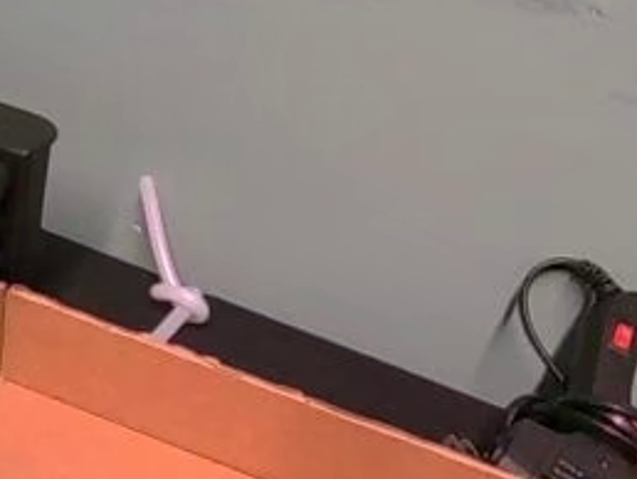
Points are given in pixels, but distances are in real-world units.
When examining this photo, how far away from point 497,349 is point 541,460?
0.093m

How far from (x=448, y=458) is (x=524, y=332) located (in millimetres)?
94

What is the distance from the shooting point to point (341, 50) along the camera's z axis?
1.257 ft

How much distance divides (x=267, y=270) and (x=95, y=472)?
0.137 meters

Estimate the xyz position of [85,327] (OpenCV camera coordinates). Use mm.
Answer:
(-80, 30, 333)

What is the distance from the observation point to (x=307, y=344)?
0.420 metres

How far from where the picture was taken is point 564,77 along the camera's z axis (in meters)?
0.360

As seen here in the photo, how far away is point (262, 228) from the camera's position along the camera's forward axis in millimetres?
423

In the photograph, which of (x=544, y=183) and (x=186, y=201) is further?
(x=186, y=201)

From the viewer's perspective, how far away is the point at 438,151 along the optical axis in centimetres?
38.6

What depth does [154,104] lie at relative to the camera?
0.418 metres

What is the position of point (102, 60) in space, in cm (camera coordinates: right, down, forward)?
(-9.2, -7.6, 41.9)

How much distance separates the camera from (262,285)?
17.09 inches

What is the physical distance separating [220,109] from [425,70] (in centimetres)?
8.9

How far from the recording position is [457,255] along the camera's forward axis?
399 mm

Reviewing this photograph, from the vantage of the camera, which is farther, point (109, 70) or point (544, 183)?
point (109, 70)

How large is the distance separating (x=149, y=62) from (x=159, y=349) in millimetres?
140

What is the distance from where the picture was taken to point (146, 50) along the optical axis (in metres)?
0.410

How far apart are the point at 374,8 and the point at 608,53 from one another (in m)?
0.088

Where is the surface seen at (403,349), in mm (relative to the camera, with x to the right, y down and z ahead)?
(37, 48, 424)
